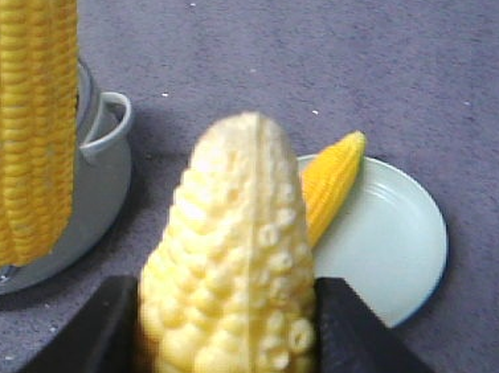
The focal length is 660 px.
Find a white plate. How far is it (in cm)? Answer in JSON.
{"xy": [384, 242], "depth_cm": 55.2}
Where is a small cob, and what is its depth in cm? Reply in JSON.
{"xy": [328, 176], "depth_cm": 57.0}
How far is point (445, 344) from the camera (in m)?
0.485
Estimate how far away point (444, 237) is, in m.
0.523
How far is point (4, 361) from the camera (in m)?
0.553
